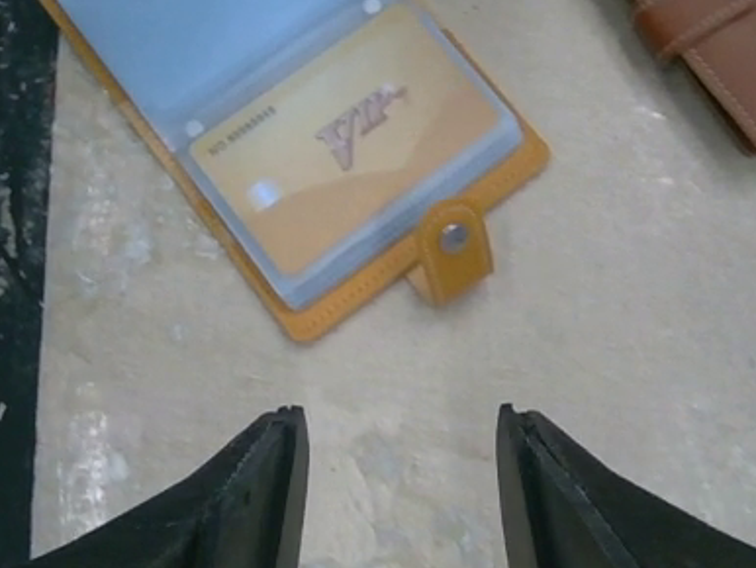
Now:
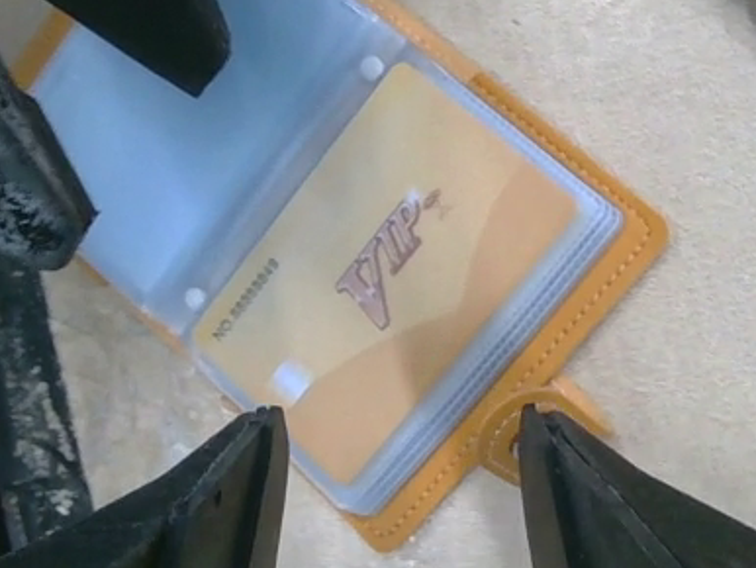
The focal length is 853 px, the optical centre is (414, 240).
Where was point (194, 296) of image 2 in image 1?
[194, 126]
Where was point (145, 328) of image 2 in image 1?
[142, 143]
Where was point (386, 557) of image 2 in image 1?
[296, 350]
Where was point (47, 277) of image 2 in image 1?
[62, 89]
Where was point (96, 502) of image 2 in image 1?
[49, 276]
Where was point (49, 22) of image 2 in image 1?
out of view
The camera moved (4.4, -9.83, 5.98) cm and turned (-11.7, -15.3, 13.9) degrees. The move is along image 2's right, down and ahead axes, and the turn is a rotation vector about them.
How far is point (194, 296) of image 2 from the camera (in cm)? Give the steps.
Same point in image 1: (194, 126)
Lens distortion: small
Without the rotation = (194, 126) rotated by (11.7, 15.3, -13.9) degrees = (378, -20)
Shift in y = -20 − 296 = -316 px
Pixels from centre = -20 − 240 = -260 px
Depth = (focal length × move down − pixels from centre × move ahead) / shift = (853 × (-9.83) − (-260) × 5.98) / (-316) = (-8384.99 − (-1554.8)) / (-316) = -6830.19 / (-316) = 21.6 cm
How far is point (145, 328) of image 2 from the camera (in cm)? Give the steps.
Same point in image 1: (142, 143)
Lens distortion: small
Without the rotation = (142, 143) rotated by (11.7, 15.3, -13.9) degrees = (336, 12)
Shift in y = 12 − 328 = -316 px
Pixels from centre = 12 − 240 = -228 px
Depth = (focal length × move down − pixels from centre × move ahead) / shift = (853 × (-9.83) − (-228) × 5.98) / (-316) = (-8384.99 − (-1363.44)) / (-316) = -7021.55 / (-316) = 22.2 cm
